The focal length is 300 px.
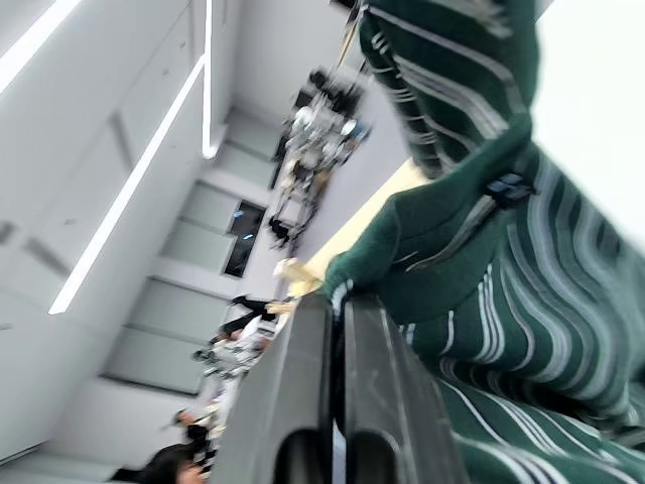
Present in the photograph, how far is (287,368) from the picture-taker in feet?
0.213

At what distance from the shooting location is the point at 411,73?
6.38 inches

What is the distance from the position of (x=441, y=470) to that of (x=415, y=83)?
17.6cm

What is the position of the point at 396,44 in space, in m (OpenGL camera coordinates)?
(0.034, 0.111, -0.156)

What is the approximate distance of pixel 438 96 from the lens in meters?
0.164

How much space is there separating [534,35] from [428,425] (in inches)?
7.06

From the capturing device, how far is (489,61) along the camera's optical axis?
149mm

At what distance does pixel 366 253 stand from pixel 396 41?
13.1 centimetres

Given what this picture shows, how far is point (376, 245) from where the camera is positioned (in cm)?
8.7

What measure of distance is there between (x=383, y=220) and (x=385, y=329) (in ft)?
0.112

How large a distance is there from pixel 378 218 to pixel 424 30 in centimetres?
12.0

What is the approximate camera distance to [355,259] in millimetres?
86

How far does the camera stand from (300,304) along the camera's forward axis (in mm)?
80

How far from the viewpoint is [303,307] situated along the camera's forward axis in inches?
3.11

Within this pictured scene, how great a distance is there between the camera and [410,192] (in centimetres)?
9.7

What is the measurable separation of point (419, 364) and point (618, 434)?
0.619 ft

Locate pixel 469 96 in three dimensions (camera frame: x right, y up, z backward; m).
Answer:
(0.073, 0.087, -0.160)

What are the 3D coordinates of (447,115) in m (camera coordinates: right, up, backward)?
(0.065, 0.081, -0.167)
